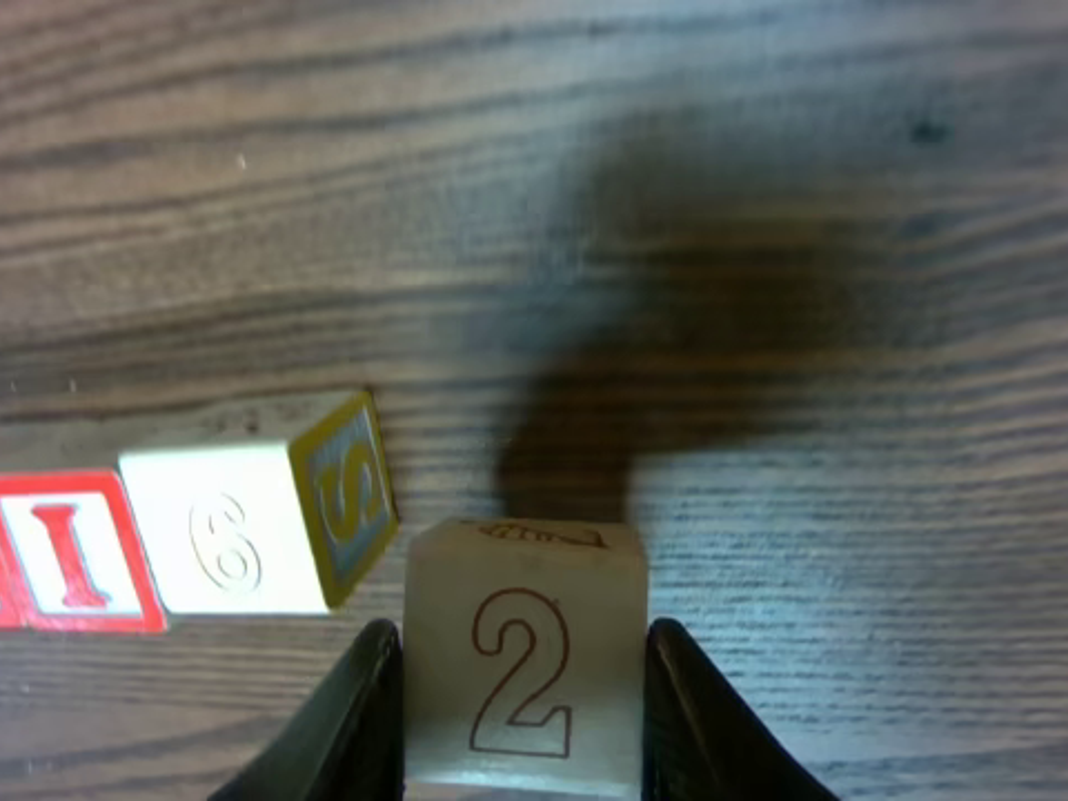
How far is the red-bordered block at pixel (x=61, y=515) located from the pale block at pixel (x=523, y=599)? roughly 3.2 in
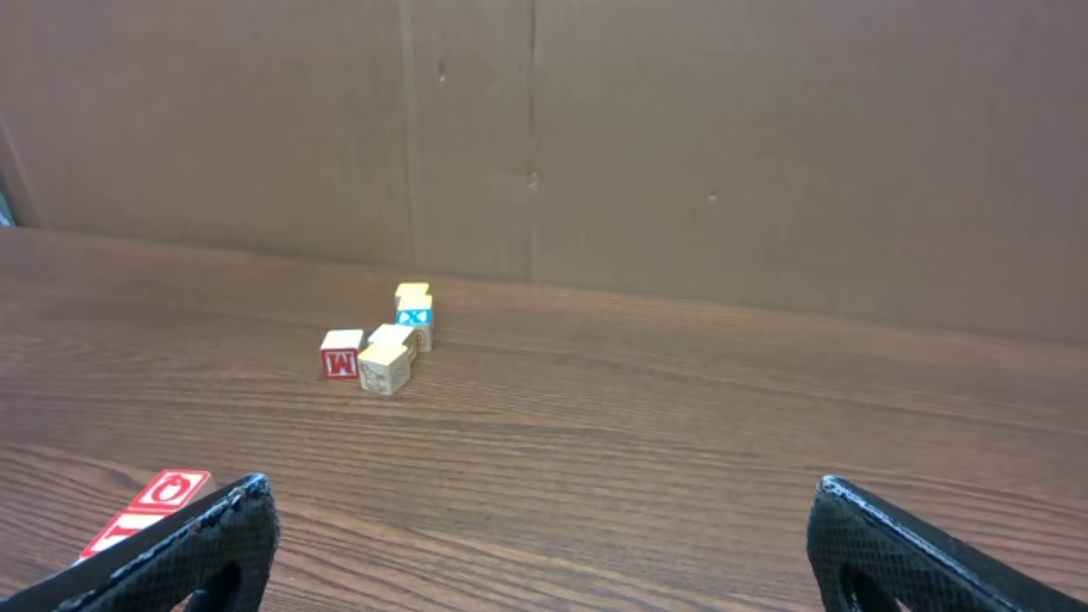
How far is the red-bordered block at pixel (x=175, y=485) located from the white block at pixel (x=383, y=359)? roughly 6.4 in
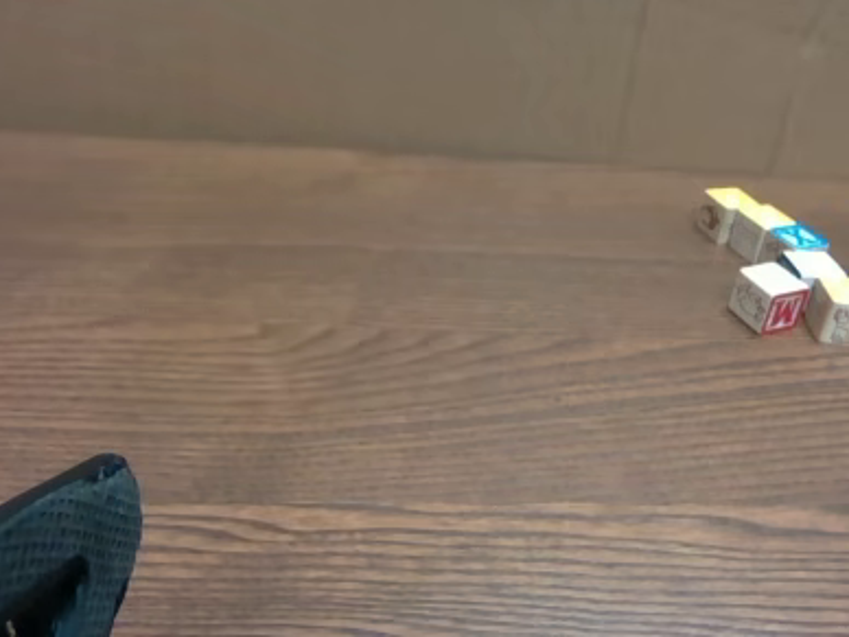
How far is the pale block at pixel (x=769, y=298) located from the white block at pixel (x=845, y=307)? roughly 1.7 in
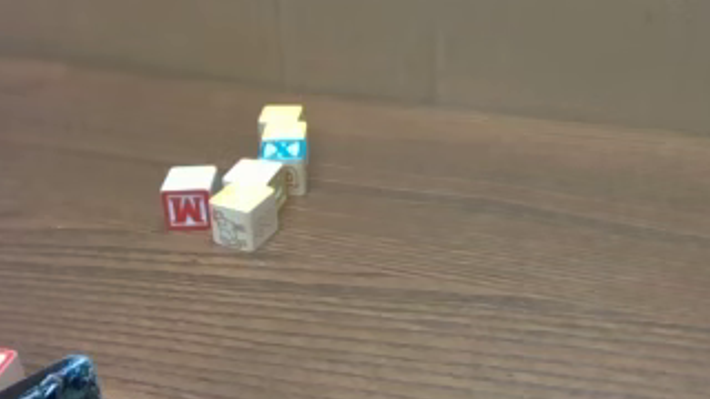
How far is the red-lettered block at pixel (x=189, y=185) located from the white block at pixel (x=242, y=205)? roughly 1.8 in
